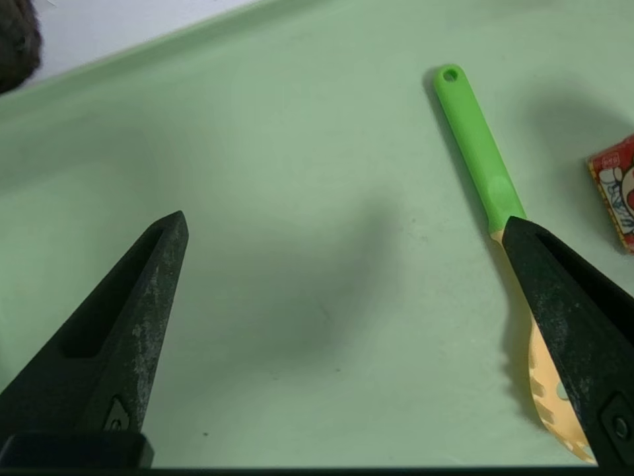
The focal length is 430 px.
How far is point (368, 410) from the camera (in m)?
0.191
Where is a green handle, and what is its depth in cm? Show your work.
Pixel: (494, 187)
Opposite edges: (461, 152), (493, 140)
Span in the image = sqrt((493 - 461)^2 + (152 - 140)^2) = 34 px
Physical span ≈ 1.4 cm
Depth = focal length * physical span / span in the image = 430 * 1.4 / 34 = 17.7 cm
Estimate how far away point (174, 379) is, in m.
0.199
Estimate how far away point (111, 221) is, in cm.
20.6
